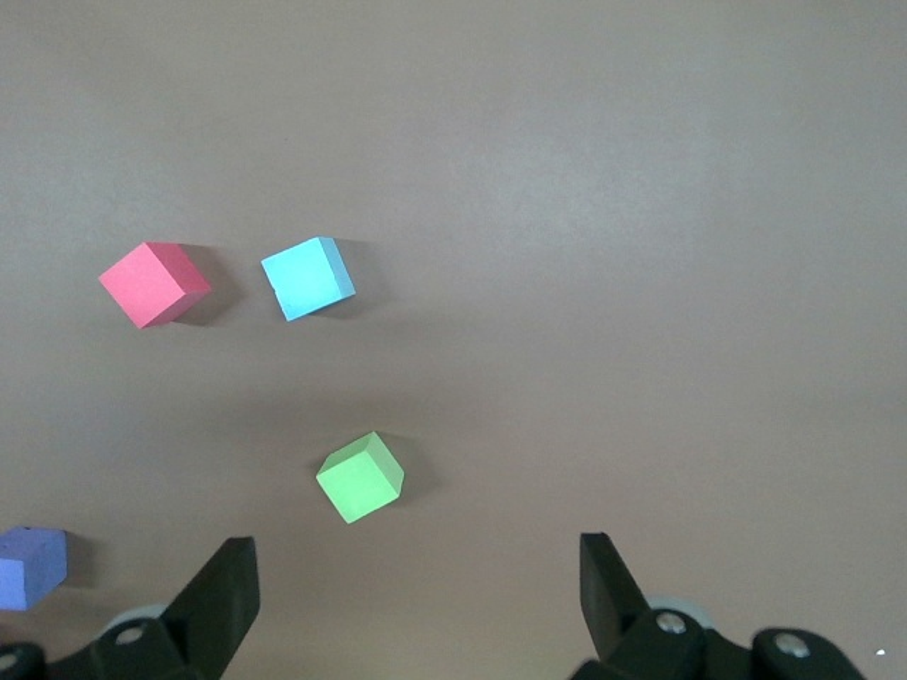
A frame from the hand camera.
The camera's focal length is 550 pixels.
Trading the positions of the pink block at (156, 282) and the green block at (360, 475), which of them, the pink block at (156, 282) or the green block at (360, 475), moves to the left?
the green block
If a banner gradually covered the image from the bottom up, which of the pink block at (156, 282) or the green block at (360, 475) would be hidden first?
the green block
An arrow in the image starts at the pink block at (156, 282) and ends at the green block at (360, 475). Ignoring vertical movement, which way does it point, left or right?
right
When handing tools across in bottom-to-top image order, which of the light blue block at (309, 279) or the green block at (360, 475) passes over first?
the green block
